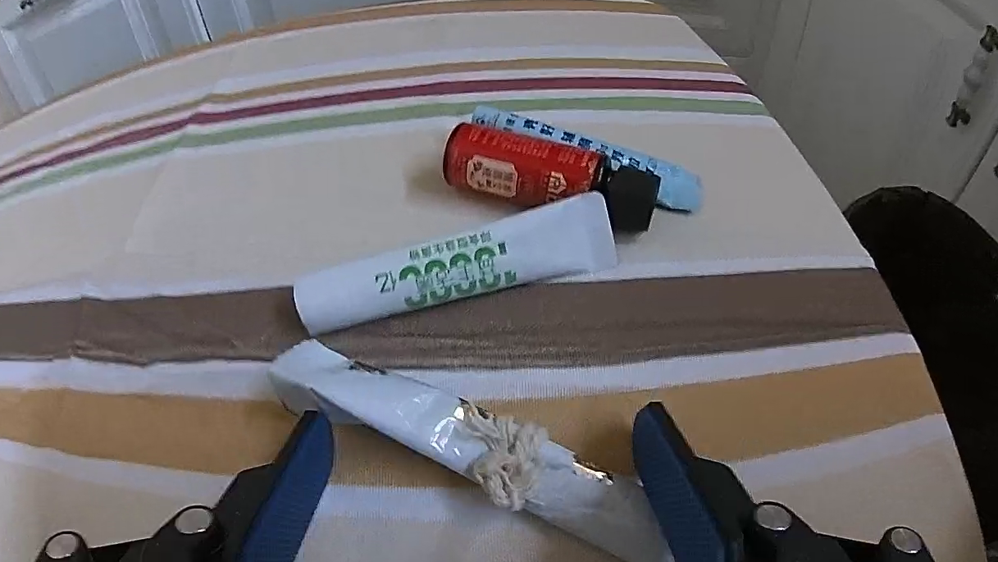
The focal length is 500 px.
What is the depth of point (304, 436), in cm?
10.0
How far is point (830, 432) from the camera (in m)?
0.12
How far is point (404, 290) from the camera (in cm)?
13.9
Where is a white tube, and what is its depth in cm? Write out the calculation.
Position in the image: (554, 239)
Edge pixels: (295, 299), (610, 228)
Apparent size = sqrt((610 - 295)^2 + (299 - 228)^2) = 323 px
Real size: about 9.6 cm
Depth = focal length * real size / apparent size = 500 * 9.6 / 323 = 14.9 cm
